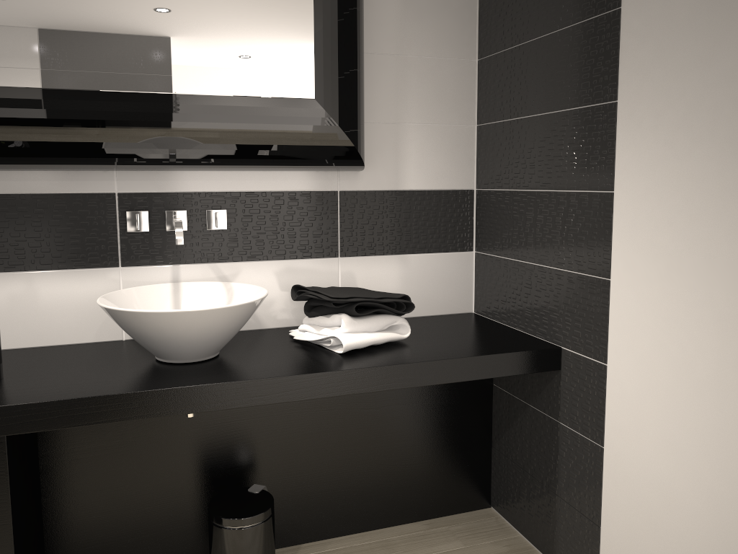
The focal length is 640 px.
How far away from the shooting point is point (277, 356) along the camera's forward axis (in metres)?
2.19

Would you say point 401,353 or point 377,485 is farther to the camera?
point 377,485

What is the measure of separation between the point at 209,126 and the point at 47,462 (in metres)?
1.29

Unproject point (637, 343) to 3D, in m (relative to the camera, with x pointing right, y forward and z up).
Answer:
(0.82, 1.95, -0.27)

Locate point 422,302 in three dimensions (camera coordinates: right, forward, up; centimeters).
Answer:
(24, 283, -21)

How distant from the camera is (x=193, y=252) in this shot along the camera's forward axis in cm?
248

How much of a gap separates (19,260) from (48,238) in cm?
12

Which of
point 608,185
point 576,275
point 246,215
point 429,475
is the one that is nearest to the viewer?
point 608,185

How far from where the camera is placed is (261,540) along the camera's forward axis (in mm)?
2156

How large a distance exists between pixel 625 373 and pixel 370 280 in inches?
43.8

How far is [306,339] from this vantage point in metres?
2.32

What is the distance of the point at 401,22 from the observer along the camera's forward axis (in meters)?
2.66

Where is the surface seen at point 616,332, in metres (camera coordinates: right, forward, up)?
(0.79, 2.03, -0.24)

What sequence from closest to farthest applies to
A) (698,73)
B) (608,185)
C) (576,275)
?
1. (698,73)
2. (608,185)
3. (576,275)

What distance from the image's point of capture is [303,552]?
98.6 inches

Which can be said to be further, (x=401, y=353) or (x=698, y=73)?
(x=401, y=353)

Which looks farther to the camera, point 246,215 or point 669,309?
point 246,215

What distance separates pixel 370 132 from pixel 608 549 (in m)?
1.77

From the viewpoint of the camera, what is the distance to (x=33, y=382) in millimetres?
1916

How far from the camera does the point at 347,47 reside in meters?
2.36

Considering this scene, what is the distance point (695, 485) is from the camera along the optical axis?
1760mm

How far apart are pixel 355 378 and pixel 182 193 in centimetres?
100

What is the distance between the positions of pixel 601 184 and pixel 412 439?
1301 millimetres
